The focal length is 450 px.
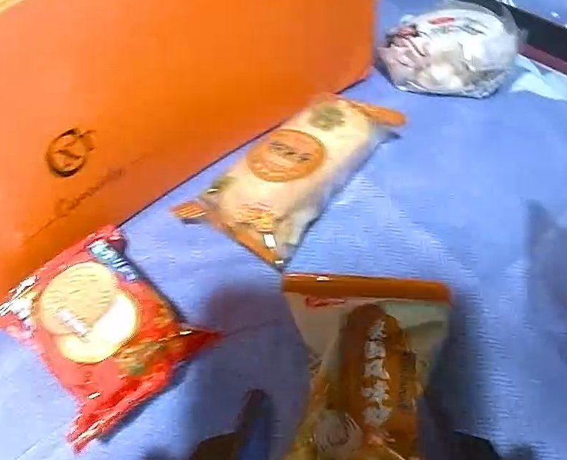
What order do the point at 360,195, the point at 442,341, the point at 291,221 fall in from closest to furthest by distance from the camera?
1. the point at 442,341
2. the point at 291,221
3. the point at 360,195

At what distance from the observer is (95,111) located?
0.512 ft

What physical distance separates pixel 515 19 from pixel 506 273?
0.865 ft

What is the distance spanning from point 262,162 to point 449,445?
0.132 m

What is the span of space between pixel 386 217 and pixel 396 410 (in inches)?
3.56

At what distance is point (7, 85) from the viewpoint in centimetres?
12.3

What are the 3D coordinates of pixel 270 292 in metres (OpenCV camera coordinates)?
(-0.005, 0.024, 0.171)

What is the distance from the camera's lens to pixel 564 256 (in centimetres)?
16.8

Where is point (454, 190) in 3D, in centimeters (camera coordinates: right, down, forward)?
(7.8, -2.0, 19.6)

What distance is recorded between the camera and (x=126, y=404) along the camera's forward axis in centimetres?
12.6

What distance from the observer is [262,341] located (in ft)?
0.520

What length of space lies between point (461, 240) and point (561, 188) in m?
0.069

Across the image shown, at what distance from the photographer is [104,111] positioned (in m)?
0.159

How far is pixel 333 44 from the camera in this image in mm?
221

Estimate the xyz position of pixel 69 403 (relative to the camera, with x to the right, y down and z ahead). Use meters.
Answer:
(-0.085, 0.063, 0.149)

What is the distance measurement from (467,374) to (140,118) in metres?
0.160

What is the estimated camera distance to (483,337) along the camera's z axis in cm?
15.0

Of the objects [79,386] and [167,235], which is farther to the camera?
[167,235]

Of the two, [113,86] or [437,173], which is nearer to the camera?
[113,86]

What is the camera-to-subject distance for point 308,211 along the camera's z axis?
0.182 metres

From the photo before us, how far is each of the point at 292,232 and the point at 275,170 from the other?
27 millimetres

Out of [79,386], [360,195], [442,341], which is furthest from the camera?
[360,195]
